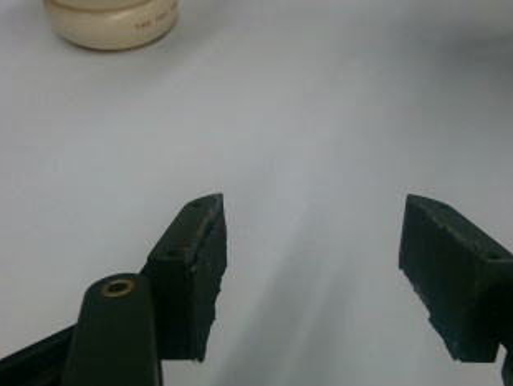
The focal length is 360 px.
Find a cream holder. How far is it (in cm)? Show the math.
Pixel: (98, 24)
Edges: (52, 24), (172, 24)
Apparent size = 172 - 52 = 120 px
True size ≈ 9.0 cm
Depth = focal length × true size / apparent size = 360 × 9.0 / 120 = 27.0 cm
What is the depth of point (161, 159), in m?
0.229
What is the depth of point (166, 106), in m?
0.256
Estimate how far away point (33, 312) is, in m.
0.171
